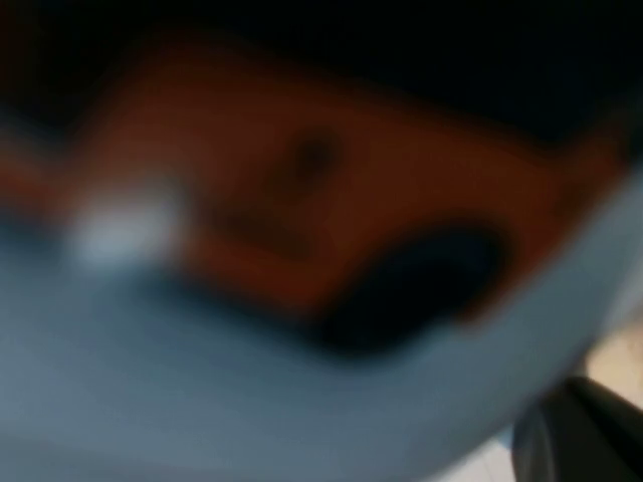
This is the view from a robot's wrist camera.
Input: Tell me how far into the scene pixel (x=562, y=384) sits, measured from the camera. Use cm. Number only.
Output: 10.9
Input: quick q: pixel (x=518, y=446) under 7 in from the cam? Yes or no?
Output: yes
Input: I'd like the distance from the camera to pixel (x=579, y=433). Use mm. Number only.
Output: 90
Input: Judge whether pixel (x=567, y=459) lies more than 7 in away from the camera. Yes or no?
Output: no
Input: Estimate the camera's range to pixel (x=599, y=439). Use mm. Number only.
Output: 89
